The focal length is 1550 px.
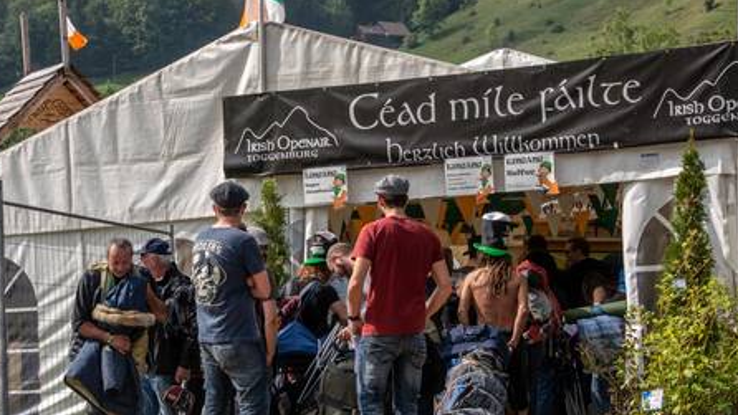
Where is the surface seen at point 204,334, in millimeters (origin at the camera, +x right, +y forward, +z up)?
(-997, 9351, -771)

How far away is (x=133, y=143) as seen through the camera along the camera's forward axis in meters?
15.3

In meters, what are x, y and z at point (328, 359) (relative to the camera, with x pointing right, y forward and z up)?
(-0.28, 10.57, -1.04)

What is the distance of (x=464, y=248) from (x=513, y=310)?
5209 mm

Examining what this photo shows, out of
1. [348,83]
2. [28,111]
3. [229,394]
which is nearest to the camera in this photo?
[229,394]

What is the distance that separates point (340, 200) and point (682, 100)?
3.23 meters

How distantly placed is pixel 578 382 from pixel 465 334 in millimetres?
1690

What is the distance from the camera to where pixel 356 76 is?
14553mm

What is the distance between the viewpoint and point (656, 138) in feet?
41.6

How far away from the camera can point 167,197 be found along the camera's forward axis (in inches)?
593

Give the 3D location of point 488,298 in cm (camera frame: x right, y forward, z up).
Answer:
(91, 1176, -69)

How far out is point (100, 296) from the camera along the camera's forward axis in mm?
10785

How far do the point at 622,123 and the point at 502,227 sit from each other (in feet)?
5.92

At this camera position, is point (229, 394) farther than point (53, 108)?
No

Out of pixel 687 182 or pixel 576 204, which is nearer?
pixel 687 182

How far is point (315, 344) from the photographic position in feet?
36.1

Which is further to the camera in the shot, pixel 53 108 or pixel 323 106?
pixel 53 108

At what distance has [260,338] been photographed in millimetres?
9353

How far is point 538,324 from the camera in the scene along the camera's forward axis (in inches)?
484

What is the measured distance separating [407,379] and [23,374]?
238 inches

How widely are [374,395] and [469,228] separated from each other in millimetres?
6757

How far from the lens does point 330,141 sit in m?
14.1

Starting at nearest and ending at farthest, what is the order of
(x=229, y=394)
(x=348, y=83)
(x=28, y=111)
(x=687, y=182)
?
(x=229, y=394)
(x=687, y=182)
(x=348, y=83)
(x=28, y=111)
